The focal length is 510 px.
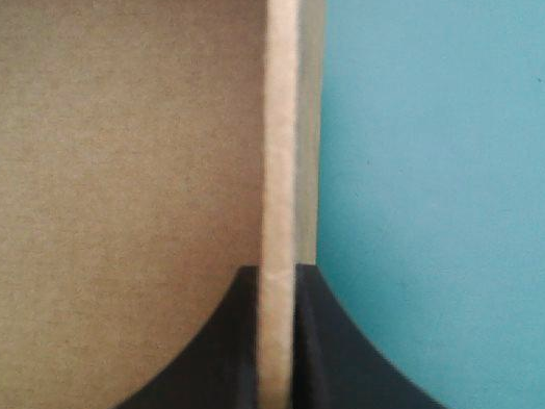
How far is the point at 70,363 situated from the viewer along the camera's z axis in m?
0.188

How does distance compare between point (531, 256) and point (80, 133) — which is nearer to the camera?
point (80, 133)

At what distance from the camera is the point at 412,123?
25.4 centimetres

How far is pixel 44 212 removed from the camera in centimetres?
18.7

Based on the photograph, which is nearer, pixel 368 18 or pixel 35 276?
pixel 35 276

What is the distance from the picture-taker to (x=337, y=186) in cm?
25.7

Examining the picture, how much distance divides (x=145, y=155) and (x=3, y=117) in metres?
0.055

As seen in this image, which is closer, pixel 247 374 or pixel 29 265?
pixel 247 374

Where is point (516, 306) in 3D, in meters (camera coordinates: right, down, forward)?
(0.113, 0.047, 0.244)

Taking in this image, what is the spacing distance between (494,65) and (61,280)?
8.56 inches

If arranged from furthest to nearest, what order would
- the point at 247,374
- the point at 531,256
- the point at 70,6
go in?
the point at 531,256 > the point at 70,6 > the point at 247,374

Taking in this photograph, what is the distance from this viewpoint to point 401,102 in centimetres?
25.6

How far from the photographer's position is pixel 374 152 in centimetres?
25.6

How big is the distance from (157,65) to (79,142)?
40mm

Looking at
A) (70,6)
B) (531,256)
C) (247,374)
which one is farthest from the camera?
(531,256)

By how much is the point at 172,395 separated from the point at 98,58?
0.464 ft

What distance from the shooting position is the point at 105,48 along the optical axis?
0.179 metres

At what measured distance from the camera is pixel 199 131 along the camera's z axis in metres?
0.177

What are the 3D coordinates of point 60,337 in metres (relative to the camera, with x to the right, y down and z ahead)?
(-0.075, 0.047, 0.188)

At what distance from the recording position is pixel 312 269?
0.118m

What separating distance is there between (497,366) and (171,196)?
0.558 ft

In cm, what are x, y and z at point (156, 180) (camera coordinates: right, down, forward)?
(-4.1, -0.8, 18.1)

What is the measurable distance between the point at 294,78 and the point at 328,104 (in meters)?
0.181
